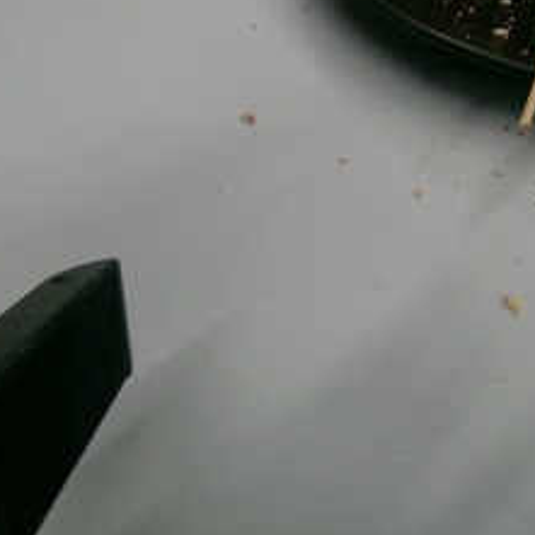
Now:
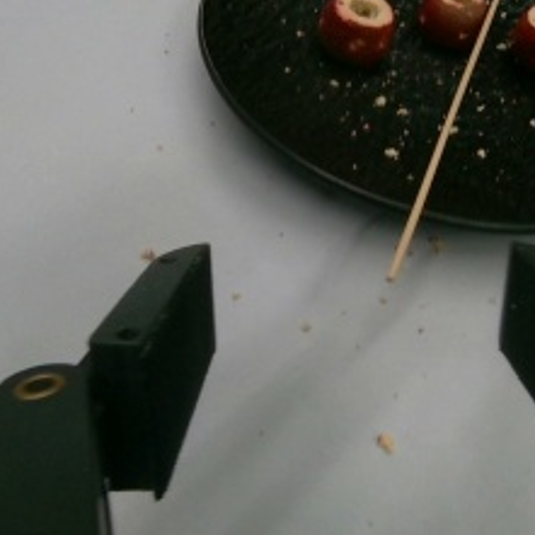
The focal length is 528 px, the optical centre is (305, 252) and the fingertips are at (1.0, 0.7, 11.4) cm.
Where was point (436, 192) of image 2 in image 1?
out of view
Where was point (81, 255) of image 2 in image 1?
[178, 117]
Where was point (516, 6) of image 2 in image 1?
out of view
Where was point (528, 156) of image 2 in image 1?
out of view
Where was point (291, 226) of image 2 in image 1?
[395, 102]
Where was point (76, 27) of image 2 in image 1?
out of view
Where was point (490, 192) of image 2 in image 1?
out of view
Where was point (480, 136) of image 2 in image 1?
out of view
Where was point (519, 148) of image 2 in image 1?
out of view
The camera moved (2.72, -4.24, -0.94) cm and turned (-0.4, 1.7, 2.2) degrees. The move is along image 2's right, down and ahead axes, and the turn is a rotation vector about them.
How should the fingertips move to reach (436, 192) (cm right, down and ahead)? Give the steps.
Same point in image 1: out of view, so can't triangulate
Depth by eye ≈ 17.3 cm
Right of the camera = (x - centre x) × depth / focal length = (436 - 305) × 17.3 / 528 = 4.3 cm
Down from the camera = (y - centre y) × depth / focal length = (192 - 252) × 17.3 / 528 = -2.0 cm
Offset = (right, down, depth) - fingertips = (4.3, -2.0, 17.3) - (1.0, 0.7, 11.4) = (3.3, -2.7, 5.9) cm
If I closed now, would that point be between the fingertips? no
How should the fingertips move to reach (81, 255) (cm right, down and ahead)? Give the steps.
Same point in image 1: (178, 117)
Lens distortion: small
Without the rotation = (178, 117) rotated by (0.4, -1.7, -2.2) degrees = (156, 117)
Parallax in y = 117 - 255 = -138 px
Pixels from centre = 117 - 252 = -135 px
Depth = (focal length × move down - pixels from centre × move ahead) / parallax = (528 × (-4.24) - (-135) × (-0.94)) / (-138) = (-2238.72 - 126.9) / (-138) = -2365.62 / (-138) = 17.1 cm
Right of the camera = (x - centre x) × depth / focal length = (81 - 305) × 17.1 / 528 = -7.3 cm
Down from the camera = (y - centre y) × depth / focal length = (255 - 252) × 17.1 / 528 = 0.1 cm
Offset = (right, down, depth) - fingertips = (-7.3, 0.1, 17.1) - (1.0, 0.7, 11.4) = (-8.3, -0.6, 5.7) cm
If I closed now, would that point be between the fingertips? no
